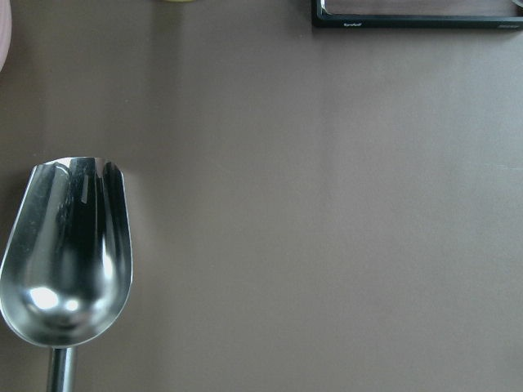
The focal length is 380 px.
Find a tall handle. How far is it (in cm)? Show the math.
Location: (60, 380)
Opposite edges: (49, 368), (74, 370)
Size in pixels = √((74 - 49)² + (370 - 368)²) = 25 px
True size ≈ 1.8 cm
Distance from the camera = focal length · true size / size in pixels = 380 · 1.8 / 25 = 27.4 cm
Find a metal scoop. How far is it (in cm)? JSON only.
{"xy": [66, 271], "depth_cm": 29.9}
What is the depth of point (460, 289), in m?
0.348
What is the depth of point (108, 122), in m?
0.322
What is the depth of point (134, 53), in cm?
32.3
